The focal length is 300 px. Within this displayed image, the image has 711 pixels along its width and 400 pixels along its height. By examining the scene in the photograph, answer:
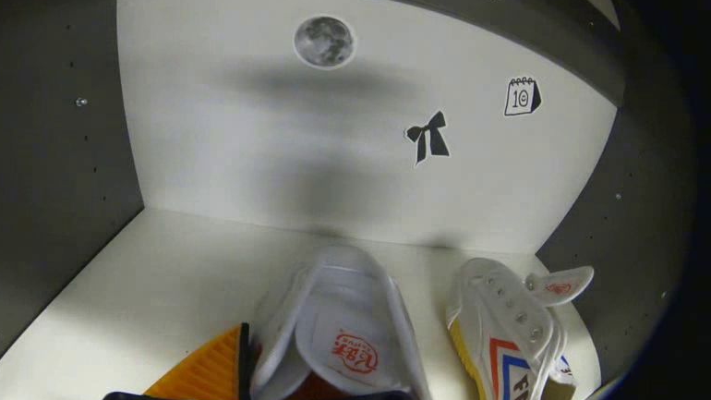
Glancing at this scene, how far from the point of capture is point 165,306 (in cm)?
15.6

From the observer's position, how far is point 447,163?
22.7cm

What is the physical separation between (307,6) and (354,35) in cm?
3.5

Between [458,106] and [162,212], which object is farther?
[162,212]

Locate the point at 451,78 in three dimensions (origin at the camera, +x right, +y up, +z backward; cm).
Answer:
(7.1, 9.0, -17.9)

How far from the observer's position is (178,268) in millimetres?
192

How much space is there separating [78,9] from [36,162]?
112mm

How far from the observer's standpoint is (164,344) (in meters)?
0.13

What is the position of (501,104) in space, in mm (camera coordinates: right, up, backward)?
(116, 77, -193)

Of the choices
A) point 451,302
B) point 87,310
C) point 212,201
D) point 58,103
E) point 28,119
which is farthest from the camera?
point 212,201

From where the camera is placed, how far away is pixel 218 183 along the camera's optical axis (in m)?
0.23

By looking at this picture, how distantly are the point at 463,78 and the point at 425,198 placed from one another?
0.12 metres

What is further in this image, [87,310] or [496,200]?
[496,200]

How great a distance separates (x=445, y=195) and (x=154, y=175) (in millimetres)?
256

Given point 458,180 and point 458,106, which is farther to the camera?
point 458,180

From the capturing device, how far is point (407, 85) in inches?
7.13

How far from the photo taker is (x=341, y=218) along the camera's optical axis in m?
0.26

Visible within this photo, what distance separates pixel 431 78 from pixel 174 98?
17.9 cm

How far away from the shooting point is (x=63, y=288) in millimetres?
122

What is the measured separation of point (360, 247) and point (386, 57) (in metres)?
0.18

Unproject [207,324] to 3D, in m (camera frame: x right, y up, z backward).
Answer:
(-0.089, -0.093, -0.156)

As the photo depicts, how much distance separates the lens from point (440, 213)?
0.870ft

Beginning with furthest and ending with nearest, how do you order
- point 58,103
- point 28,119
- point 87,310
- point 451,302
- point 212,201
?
point 212,201 > point 451,302 > point 87,310 > point 58,103 > point 28,119
